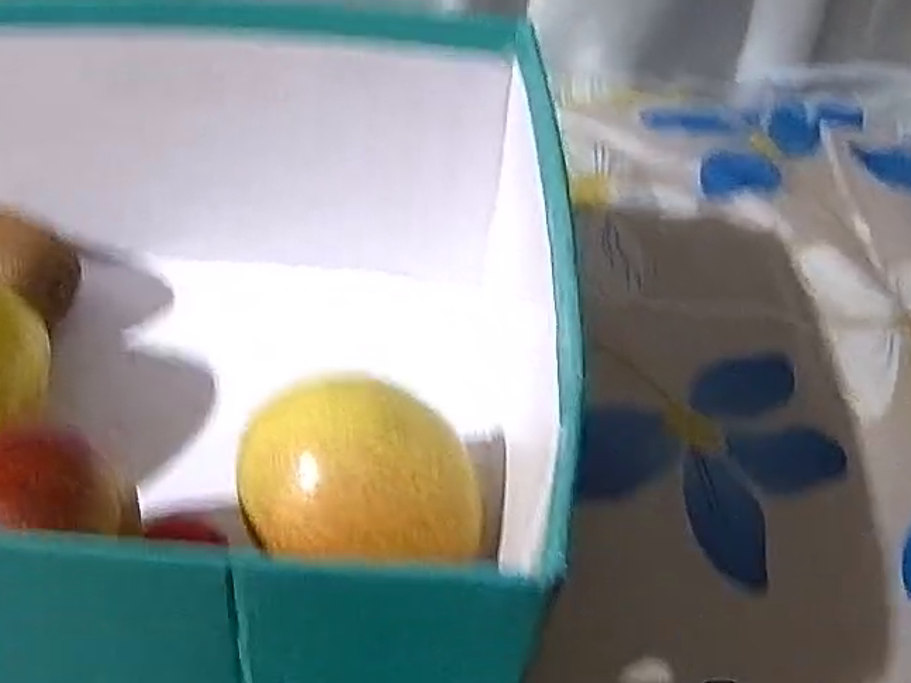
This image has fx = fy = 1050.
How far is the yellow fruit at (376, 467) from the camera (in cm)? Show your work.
Actual size: about 6.1 cm
Edges: (237, 465), (475, 470)
Size in the image = sqrt((475 - 237)^2 + (470 - 465)^2) = 238 px
Distance from the camera = focal length * actual size / size in the image = 1050 * 6.1 / 238 = 26.9 cm
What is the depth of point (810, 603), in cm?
29.0
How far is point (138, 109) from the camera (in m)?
0.335
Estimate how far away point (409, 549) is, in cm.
25.3
